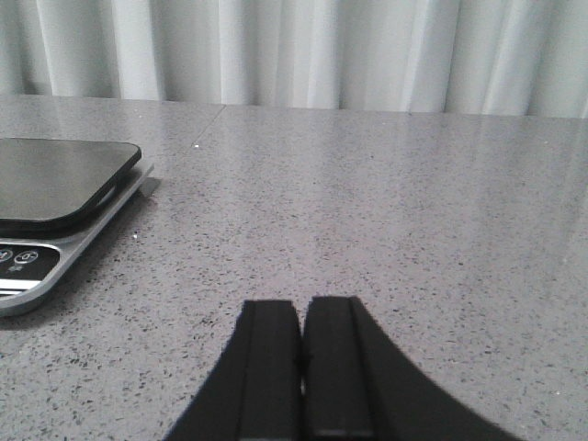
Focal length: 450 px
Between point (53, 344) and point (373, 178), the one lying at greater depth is point (373, 178).
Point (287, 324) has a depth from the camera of 3.8 inches.
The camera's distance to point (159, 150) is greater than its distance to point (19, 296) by 10.2 inches.
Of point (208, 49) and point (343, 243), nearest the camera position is point (343, 243).
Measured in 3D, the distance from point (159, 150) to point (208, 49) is 10.1 inches.
